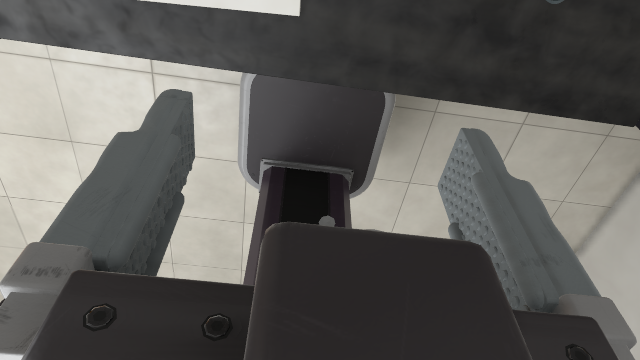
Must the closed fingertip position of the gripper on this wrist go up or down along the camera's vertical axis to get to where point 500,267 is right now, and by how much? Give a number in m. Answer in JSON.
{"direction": "down", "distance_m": 0.038}

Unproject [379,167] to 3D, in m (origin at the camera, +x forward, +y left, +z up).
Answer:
(1.522, -0.214, 0.045)

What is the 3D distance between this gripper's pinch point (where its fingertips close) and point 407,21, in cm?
36.4

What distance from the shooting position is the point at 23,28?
0.48 m

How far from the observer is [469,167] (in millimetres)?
142

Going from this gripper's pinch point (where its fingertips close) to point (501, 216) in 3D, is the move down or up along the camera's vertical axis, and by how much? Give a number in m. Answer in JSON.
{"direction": "down", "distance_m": 0.024}

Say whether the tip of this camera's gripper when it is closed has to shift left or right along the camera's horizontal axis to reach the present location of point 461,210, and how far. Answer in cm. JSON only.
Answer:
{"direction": "right", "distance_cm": 4.6}

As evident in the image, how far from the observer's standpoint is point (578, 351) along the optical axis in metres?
0.07

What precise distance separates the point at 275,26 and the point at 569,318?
45.2 cm

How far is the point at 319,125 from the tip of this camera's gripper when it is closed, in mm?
979

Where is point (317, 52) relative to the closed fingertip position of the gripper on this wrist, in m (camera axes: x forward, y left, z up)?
(0.335, 0.005, 0.134)

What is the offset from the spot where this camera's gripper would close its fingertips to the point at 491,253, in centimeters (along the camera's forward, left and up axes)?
(-3.8, -4.7, -3.5)

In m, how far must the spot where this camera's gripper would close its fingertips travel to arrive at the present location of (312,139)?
1.00

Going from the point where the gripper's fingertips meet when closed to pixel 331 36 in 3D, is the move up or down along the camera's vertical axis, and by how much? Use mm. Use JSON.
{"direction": "up", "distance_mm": 148}

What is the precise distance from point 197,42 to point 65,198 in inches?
56.37

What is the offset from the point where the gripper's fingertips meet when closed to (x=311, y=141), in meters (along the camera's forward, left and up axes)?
(1.002, 0.025, 0.091)

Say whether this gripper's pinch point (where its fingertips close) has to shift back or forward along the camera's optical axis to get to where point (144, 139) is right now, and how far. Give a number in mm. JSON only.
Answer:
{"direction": "back", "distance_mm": 40}

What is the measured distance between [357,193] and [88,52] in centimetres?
90.5

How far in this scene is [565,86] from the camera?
0.52 m

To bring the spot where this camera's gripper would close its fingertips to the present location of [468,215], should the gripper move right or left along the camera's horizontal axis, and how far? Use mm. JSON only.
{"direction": "right", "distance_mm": 47}
